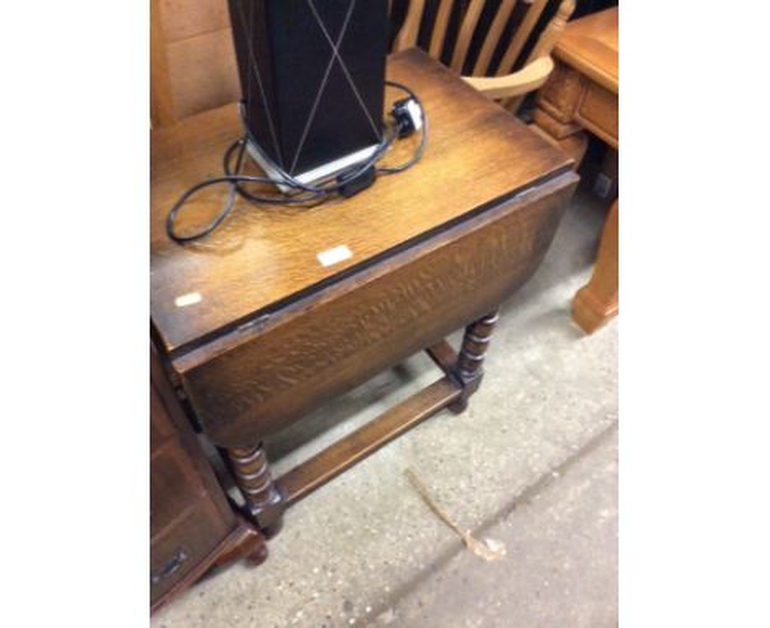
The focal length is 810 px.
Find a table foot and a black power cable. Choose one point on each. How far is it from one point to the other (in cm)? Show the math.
Table foot: at (601, 281), depth ≈ 156.0 cm
Black power cable: at (292, 183), depth ≈ 95.0 cm
Difference across the image ≈ 53.2 cm
Depth difference = 156.0 - 95.0 = 61.0 cm
Straight-line distance = √(difference across the image² + depth difference²) = √(53.2² + 61.0²) = 80.9 cm
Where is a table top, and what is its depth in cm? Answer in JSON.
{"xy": [357, 224], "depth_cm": 94.9}
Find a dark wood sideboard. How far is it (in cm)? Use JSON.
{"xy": [186, 500], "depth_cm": 103.0}
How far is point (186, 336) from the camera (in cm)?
83.9
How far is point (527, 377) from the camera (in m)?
1.565
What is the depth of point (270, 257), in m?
0.912
